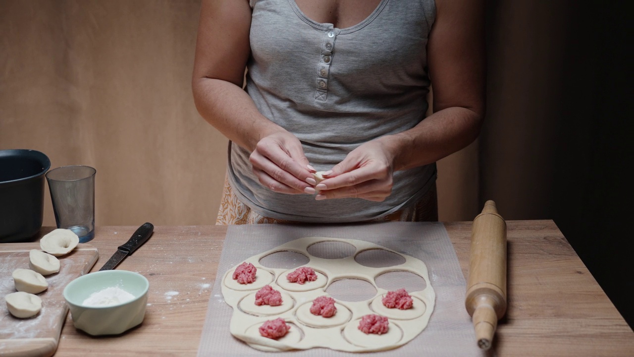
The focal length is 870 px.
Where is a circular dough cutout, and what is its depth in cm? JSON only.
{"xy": [372, 337], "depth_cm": 125.4}
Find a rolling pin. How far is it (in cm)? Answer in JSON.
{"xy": [487, 273], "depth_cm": 130.0}
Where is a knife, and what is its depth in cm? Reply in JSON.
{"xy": [129, 246], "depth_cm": 149.5}
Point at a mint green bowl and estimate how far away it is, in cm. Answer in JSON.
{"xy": [107, 312], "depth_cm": 122.4}
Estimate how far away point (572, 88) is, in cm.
201.7
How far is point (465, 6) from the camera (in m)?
1.546
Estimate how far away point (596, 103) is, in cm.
191.7
